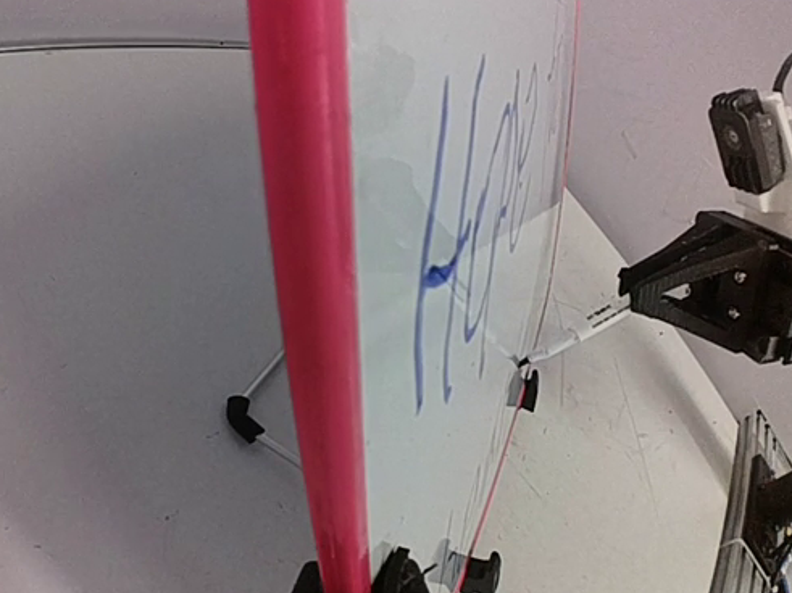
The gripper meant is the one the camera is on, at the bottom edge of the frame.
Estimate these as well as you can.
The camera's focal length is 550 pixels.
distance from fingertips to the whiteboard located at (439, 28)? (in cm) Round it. About 9 cm
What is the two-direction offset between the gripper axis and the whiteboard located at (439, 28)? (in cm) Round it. 1 cm right / 9 cm up
